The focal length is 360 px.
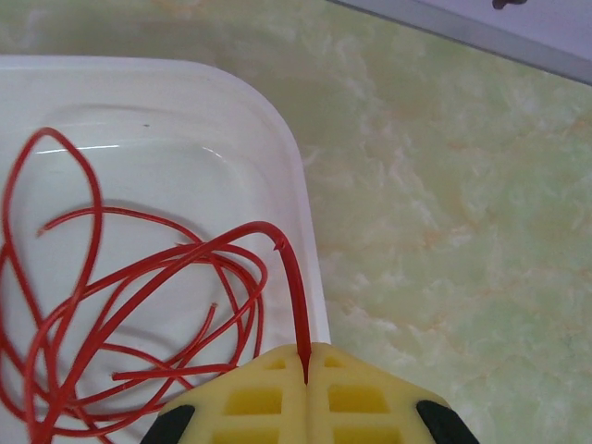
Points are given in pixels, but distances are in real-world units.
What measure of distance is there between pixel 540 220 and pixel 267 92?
9.12 inches

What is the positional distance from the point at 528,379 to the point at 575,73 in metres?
0.270

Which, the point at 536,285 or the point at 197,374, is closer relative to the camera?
the point at 197,374

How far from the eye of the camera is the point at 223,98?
160 millimetres

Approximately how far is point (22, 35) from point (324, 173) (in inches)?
7.18

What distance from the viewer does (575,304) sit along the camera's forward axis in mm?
283

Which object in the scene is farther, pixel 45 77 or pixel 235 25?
pixel 235 25

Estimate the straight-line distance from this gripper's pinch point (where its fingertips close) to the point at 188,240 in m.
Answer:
0.127

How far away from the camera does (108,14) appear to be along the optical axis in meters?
0.204

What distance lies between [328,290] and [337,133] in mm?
102

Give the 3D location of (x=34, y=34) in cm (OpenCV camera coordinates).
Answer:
(-14.2, -10.1, 19.2)

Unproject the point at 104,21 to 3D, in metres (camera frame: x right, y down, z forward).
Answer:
(-0.111, -0.115, 0.203)

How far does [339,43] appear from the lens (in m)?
0.245

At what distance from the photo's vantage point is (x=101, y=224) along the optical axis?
187 millimetres

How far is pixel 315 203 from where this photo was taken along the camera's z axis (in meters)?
0.229

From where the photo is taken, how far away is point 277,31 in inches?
9.20

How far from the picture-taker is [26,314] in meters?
0.174

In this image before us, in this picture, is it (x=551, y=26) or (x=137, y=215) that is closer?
(x=137, y=215)

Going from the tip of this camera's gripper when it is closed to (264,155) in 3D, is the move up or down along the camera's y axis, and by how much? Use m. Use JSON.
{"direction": "up", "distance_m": 0.069}

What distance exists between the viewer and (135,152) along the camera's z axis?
192 millimetres

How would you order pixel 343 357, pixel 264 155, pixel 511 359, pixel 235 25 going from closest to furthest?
pixel 343 357
pixel 264 155
pixel 235 25
pixel 511 359

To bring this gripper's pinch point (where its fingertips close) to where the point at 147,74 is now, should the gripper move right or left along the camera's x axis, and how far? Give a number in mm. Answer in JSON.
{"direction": "left", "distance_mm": 63}

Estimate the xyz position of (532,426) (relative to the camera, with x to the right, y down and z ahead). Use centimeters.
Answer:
(17.0, 14.9, 25.9)

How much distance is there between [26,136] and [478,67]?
0.301 metres

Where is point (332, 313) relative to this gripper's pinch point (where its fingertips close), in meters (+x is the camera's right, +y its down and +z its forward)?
(0.019, 0.020, 0.132)

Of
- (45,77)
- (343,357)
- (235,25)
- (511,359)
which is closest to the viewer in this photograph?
(343,357)

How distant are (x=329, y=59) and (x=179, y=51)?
9.7cm
